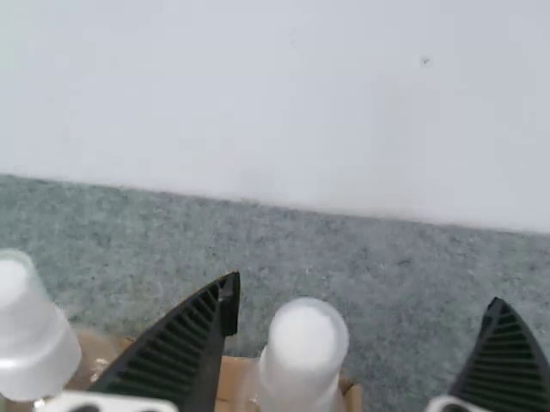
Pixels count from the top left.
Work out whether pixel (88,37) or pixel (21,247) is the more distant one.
Pixel (21,247).

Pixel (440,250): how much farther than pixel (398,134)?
4.9 cm.

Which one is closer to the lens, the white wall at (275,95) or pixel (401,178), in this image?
The white wall at (275,95).

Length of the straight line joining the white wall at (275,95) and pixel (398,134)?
8.5 cm.

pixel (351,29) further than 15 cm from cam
Yes.

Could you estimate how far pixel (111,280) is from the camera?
27.5 cm.

